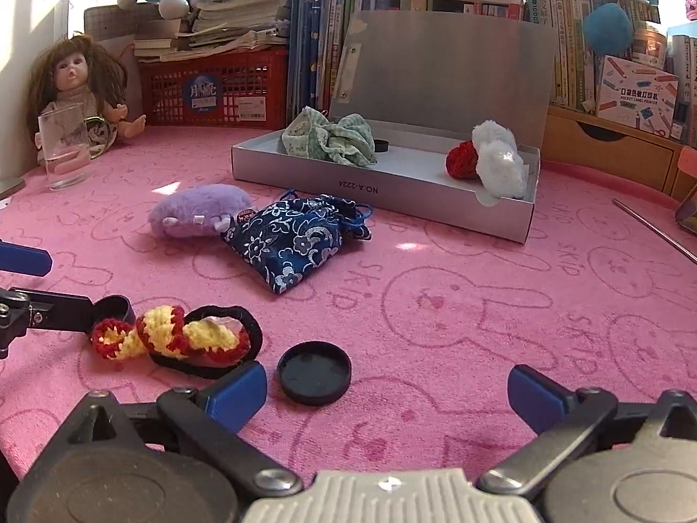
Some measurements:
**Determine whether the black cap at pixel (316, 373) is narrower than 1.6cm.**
no

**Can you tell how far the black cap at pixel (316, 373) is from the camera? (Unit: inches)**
6.8in from the camera.

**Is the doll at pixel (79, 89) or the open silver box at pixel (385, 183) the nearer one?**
That's the open silver box.

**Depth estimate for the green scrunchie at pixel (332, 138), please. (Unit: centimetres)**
42.3cm from the camera.

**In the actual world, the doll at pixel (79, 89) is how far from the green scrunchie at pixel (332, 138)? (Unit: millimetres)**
I'd say 490mm.

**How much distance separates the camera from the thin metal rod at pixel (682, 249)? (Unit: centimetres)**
About 32.8cm.

